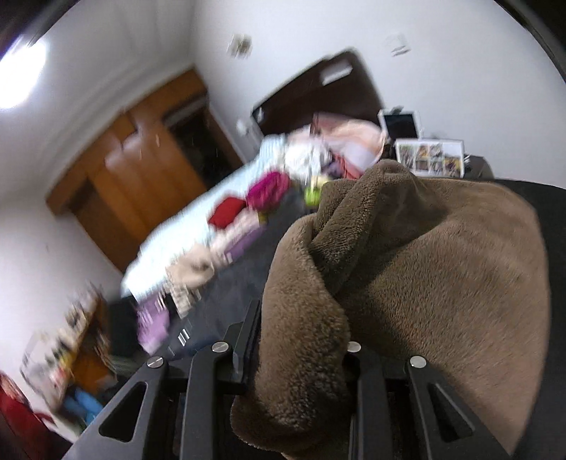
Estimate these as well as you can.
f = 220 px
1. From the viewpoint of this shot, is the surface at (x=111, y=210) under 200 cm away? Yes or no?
no
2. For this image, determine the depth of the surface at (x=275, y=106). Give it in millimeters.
1611 mm
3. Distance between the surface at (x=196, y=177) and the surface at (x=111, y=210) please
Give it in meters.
1.448 m
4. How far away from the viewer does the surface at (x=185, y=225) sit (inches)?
64.5 in
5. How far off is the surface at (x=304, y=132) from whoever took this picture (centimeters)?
148.4 cm
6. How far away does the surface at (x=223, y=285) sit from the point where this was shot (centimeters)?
44.8 cm
